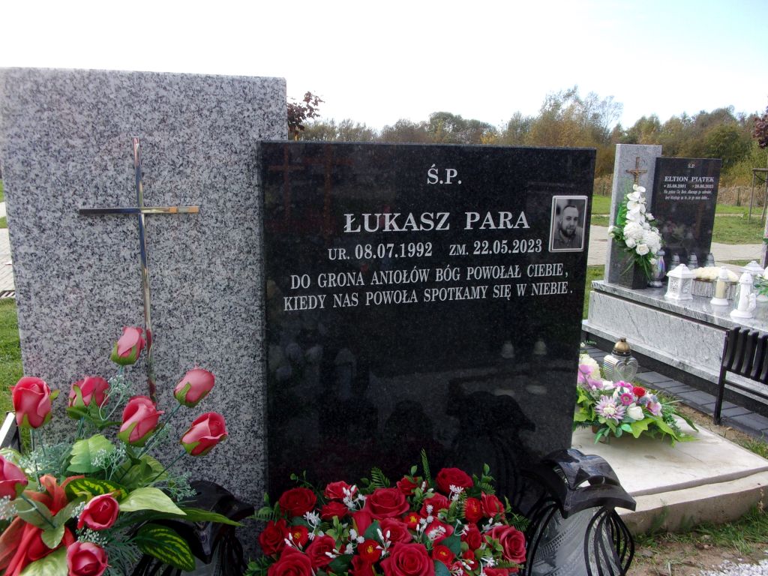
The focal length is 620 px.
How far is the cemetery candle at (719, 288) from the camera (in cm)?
416.3
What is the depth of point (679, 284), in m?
4.23
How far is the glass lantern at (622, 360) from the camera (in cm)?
348.5
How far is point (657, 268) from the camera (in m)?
4.72
